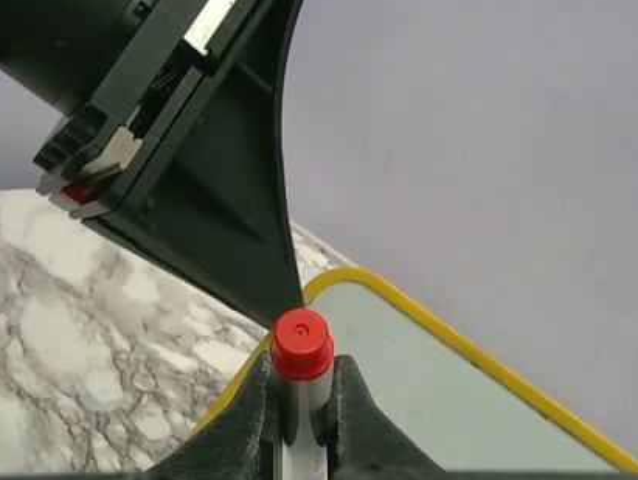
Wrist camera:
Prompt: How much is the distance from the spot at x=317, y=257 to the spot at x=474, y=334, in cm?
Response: 19.7 cm

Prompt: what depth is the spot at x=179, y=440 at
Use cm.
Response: 38.0 cm

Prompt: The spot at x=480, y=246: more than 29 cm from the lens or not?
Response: yes

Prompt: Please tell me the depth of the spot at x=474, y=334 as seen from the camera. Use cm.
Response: 66.3 cm

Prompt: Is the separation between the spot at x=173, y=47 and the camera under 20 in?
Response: yes

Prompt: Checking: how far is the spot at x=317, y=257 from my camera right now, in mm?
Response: 703 mm

